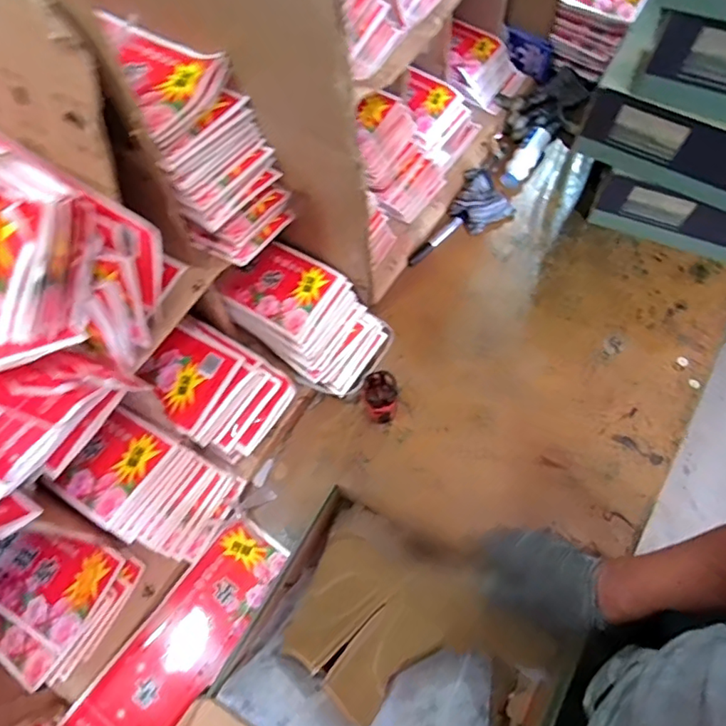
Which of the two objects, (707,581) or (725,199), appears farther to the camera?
(725,199)

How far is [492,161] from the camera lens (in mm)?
1021

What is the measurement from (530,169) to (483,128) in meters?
0.128

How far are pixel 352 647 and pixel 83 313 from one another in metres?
0.444

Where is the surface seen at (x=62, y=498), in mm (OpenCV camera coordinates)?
(-355, 158, 672)

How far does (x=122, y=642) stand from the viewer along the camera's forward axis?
0.711m

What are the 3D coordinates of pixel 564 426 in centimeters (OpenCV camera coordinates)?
(30.0, 9.3, 80.5)

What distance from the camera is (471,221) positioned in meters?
0.949

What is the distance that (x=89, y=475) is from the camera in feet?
2.268

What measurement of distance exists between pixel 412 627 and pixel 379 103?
757 mm

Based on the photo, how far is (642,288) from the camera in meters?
0.877

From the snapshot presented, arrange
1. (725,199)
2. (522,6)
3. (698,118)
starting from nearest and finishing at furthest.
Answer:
1. (698,118)
2. (725,199)
3. (522,6)

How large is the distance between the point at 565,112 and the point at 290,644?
1.047 metres

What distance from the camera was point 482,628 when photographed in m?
0.649

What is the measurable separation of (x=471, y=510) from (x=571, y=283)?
1.310 ft

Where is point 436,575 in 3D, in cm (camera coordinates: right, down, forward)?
(8.7, 24.8, 65.7)

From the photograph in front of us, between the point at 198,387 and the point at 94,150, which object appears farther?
the point at 198,387

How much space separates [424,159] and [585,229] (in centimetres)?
31.3

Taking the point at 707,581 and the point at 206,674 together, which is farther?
the point at 206,674

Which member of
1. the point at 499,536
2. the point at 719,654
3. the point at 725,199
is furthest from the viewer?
the point at 725,199

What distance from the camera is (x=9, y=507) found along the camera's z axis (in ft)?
1.710

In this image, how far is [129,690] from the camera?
2.264 feet

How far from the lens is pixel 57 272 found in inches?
17.58
